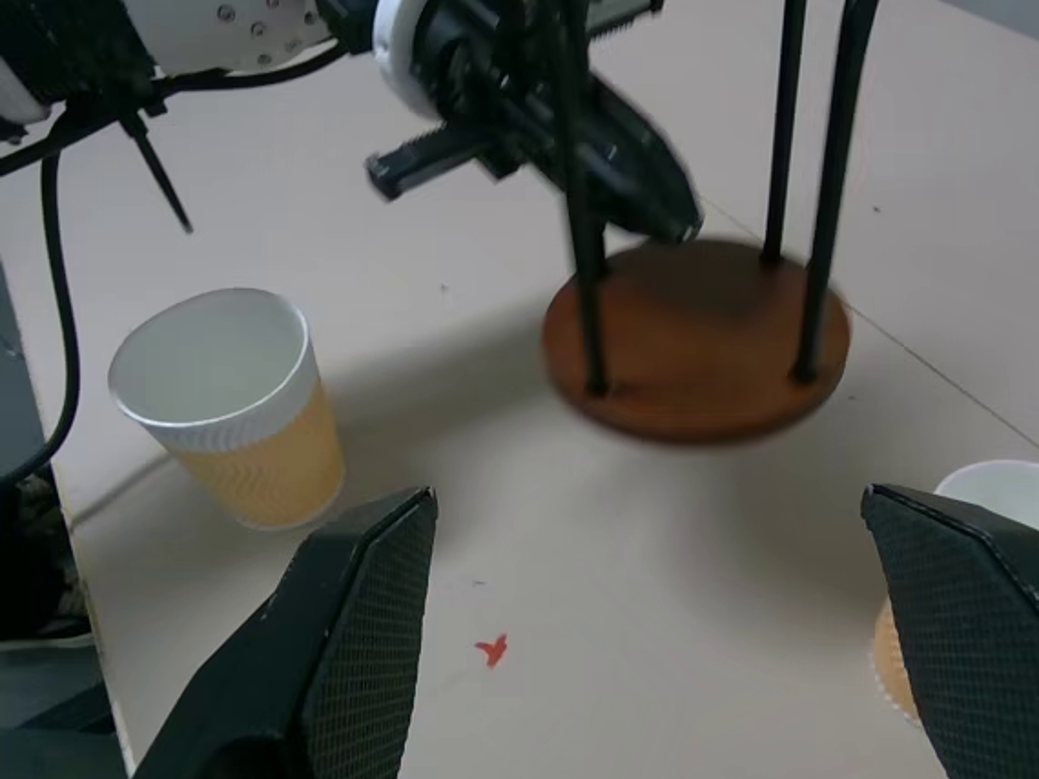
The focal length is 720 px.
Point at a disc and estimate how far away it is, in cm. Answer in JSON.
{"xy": [702, 323], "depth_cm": 23.9}
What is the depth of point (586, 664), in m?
0.281
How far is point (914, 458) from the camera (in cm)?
34.1
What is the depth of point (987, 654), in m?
0.073
